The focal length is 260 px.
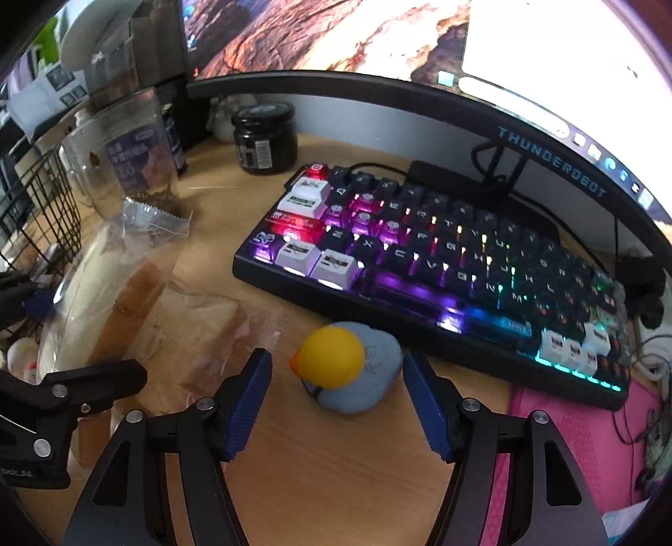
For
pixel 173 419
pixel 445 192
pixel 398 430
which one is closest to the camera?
pixel 173 419

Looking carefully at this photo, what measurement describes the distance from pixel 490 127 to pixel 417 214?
0.074m

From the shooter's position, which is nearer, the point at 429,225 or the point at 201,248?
the point at 429,225

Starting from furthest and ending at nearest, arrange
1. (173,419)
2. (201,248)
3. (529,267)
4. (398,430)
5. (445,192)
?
1. (445,192)
2. (201,248)
3. (529,267)
4. (398,430)
5. (173,419)

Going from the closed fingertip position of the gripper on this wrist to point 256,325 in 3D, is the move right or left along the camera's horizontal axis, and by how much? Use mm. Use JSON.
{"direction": "left", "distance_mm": 47}

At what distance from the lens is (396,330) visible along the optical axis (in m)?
0.132

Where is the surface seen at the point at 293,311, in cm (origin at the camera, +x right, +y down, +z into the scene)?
(-2.4, 1.7, 15.0)

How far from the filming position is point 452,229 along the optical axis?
0.490ft

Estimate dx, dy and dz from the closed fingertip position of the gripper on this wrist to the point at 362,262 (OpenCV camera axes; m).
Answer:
(0.014, -0.047, 0.013)

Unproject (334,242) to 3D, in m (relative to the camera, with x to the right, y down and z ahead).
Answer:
(-0.001, -0.023, 0.149)

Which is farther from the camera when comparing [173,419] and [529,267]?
[529,267]

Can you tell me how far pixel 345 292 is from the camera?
136mm

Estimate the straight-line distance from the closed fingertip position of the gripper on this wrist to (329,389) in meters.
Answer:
0.029

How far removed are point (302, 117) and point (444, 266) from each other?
286 mm

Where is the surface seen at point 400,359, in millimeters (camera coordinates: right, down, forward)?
(30, 36, 114)

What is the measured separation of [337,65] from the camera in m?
0.106

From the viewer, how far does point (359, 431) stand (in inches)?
4.36

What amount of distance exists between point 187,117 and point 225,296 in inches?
11.49

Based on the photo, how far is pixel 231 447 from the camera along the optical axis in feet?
0.202

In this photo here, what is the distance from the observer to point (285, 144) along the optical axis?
0.728ft

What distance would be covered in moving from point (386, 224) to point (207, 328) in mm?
121

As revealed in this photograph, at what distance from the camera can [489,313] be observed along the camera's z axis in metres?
0.122

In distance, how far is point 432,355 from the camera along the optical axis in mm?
131

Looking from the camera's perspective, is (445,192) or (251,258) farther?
(445,192)

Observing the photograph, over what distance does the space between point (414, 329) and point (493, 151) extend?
201mm

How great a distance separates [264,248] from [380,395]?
0.347 feet

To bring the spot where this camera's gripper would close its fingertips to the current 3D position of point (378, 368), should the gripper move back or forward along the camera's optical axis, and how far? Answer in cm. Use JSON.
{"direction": "back", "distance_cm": 2.1}
